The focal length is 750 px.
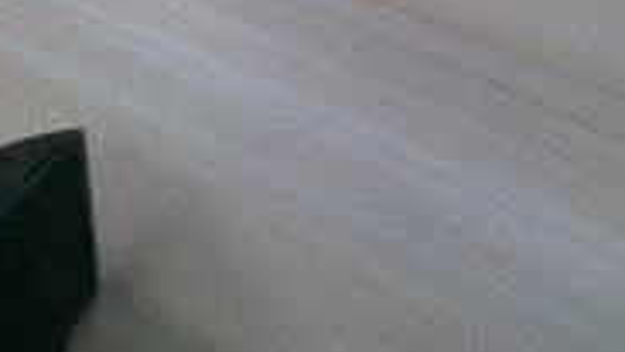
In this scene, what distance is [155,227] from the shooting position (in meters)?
0.105

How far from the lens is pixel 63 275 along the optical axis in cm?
7.9

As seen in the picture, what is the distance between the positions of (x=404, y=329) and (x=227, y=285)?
0.024 metres

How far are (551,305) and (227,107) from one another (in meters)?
0.054

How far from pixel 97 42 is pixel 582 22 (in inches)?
3.00

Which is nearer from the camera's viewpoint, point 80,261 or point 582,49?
point 80,261

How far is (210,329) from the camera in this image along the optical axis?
99mm

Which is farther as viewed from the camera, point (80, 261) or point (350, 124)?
point (350, 124)

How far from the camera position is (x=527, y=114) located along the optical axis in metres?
0.108

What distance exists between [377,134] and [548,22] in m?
0.034

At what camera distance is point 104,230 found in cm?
10.5

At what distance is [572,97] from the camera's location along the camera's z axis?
4.27 inches

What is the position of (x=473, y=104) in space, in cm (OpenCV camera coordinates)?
(2.4, -1.1, 10.9)

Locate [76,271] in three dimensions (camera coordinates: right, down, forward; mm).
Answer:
(-25, 10, 84)

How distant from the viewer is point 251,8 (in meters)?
0.118

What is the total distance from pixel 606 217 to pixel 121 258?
0.066 m

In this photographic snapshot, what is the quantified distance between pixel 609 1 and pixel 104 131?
8.1 cm

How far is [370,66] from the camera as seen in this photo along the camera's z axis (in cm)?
11.2

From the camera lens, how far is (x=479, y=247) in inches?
3.97

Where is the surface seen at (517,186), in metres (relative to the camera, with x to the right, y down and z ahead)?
(0.029, 0.001, 0.104)
